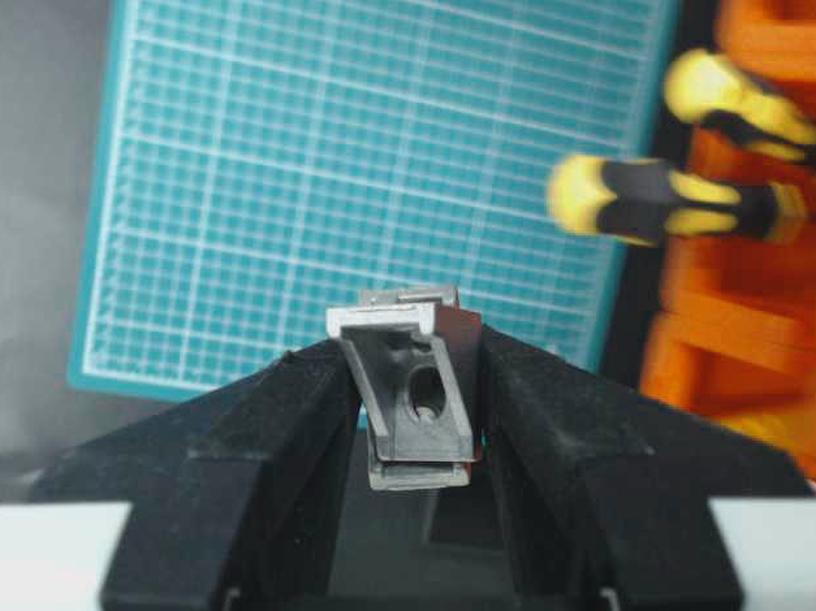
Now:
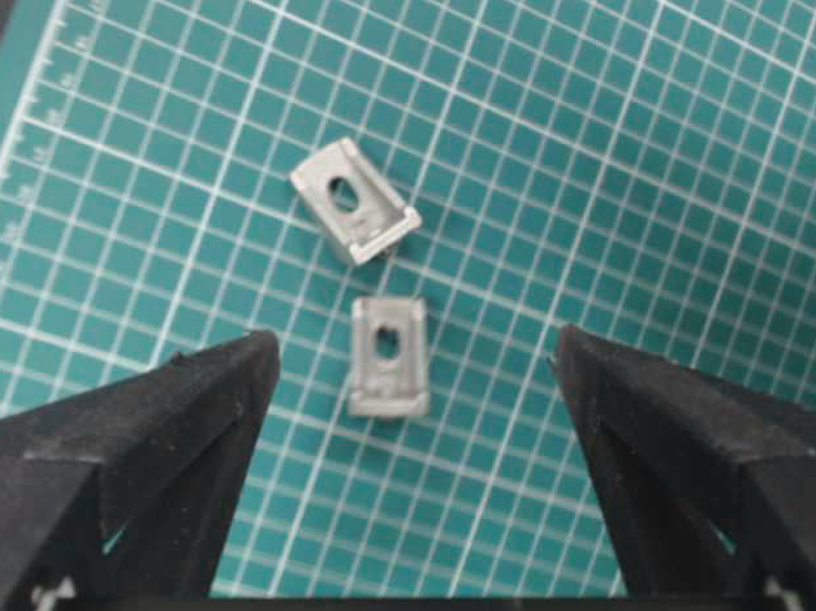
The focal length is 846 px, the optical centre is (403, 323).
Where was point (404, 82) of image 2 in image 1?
out of view
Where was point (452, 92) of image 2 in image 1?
out of view
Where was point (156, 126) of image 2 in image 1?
out of view
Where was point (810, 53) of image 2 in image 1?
out of view
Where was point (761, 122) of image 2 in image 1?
out of view
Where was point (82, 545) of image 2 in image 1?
on the gripper
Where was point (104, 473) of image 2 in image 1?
on the gripper
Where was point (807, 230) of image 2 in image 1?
out of view
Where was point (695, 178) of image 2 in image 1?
out of view
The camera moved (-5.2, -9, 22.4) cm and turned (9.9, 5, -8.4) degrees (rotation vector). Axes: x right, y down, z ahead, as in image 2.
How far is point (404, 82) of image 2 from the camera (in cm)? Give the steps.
Same point in image 1: out of view, so can't triangulate
Estimated depth ~ 22.0 cm
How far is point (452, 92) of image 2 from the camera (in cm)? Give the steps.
Same point in image 1: out of view, so can't triangulate
Estimated depth ~ 22.4 cm
